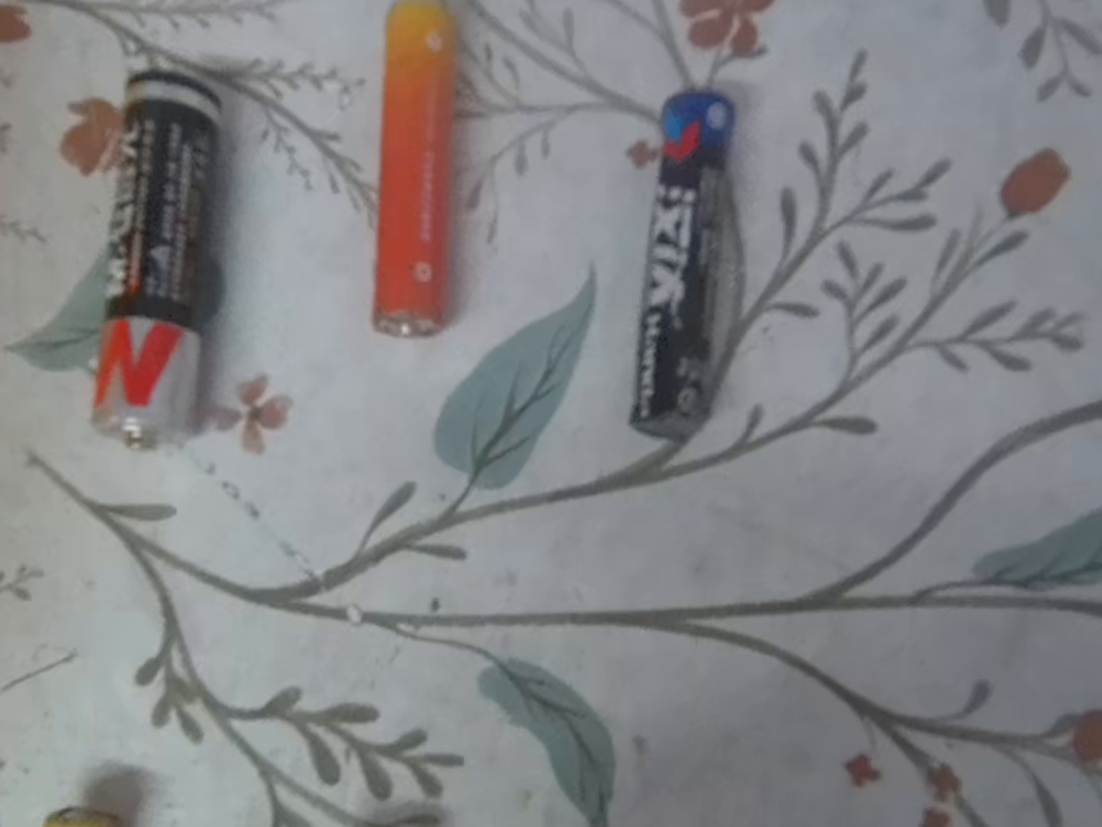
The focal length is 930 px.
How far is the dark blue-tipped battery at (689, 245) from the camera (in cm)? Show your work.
Real size ≈ 4.4 cm
Edges: (672, 437), (704, 89)
Size in pixels = √((704 − 672)² + (437 − 89)²) = 349 px
Distance = focal length × real size / size in pixels = 930 × 4.4 / 349 = 11.7 cm
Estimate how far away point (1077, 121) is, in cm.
12.6
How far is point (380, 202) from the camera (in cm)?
13.0
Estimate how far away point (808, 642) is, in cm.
12.4
